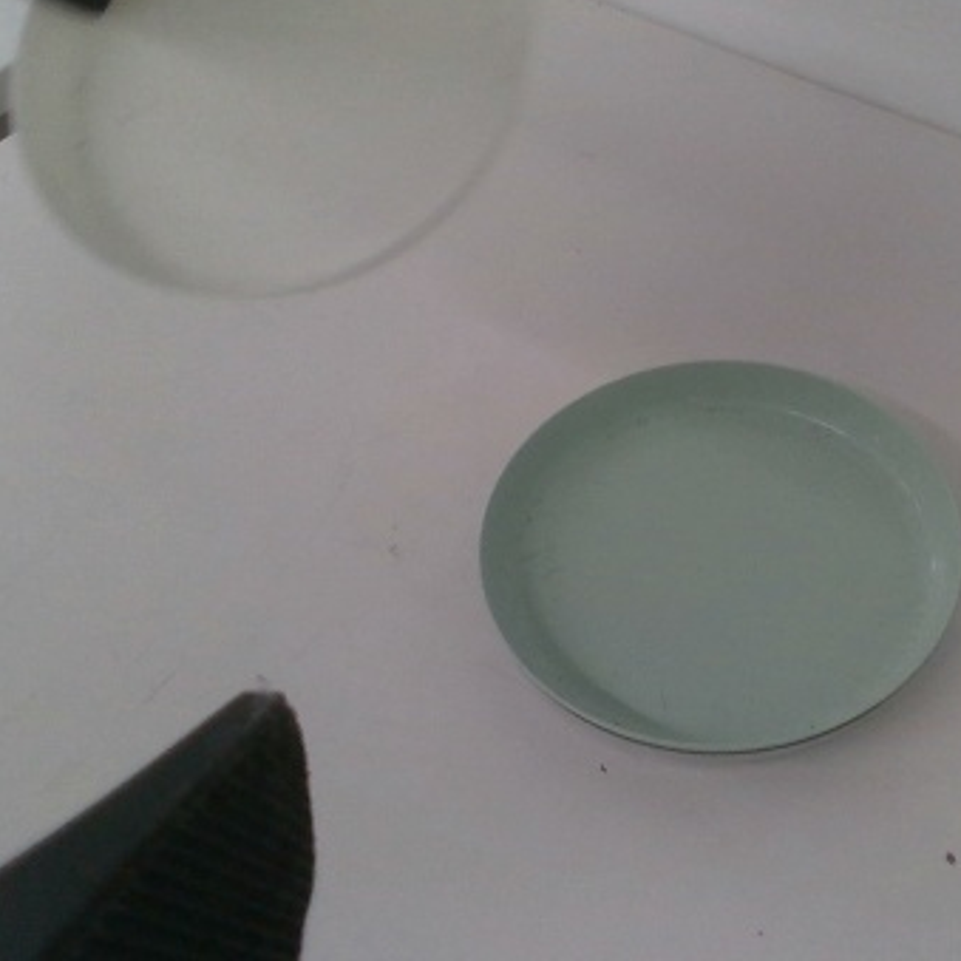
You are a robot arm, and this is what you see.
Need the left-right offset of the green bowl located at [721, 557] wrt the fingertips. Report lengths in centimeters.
Should be 2.9 centimeters to the right.

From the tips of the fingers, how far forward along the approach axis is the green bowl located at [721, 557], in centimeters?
36.8 centimeters from the fingertips.

